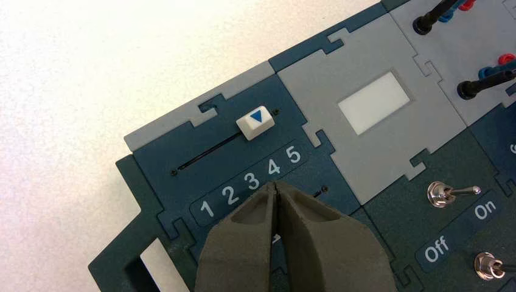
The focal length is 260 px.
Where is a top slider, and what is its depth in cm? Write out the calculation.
Location: (255, 121)
Edge pixels: (241, 131), (270, 113)
Apparent span = √((270 − 241)² + (131 − 113)²) = 34 px
Physical span ≈ 1.9 cm
Depth = focal length × physical span ÷ apparent span = 260 × 1.9 ÷ 34 = 14.5 cm
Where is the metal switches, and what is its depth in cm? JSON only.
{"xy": [446, 193], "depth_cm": 16.4}
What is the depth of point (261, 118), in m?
0.146
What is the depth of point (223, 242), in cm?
7.5
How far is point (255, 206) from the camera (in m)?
0.103
